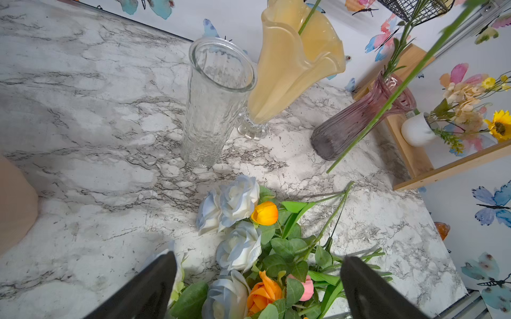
Operator: Say how far the tool tip is from the orange rose @ [267, 291]. (in cm) Round it. Say it as you would aloud.
Robot: Fifteen centimetres.
Operator: Along the approach axis only, how far from the fingertips to the yellow vase @ [299, 59] (cm)? Round it. Say it as you would aloud.
Robot: Twenty centimetres.
Operator: How far ahead of the fingertips, along the approach axis, is the purple vase @ [336, 133] (cm)? Round it. Say it as you would aloud.
Robot: Thirty-four centimetres.
Operator: Could you tell me the side and height adjustment to line the gripper up with the yellow vase @ [299, 59] (cm)? Round it. Say it as you would aloud.
Robot: Right by five centimetres, up by ten centimetres.
Operator: Lateral shift needed to align the end effector with the purple vase @ [336, 133] (cm)? Round it. Say it as you would aloud.
Robot: Right by eighteen centimetres.
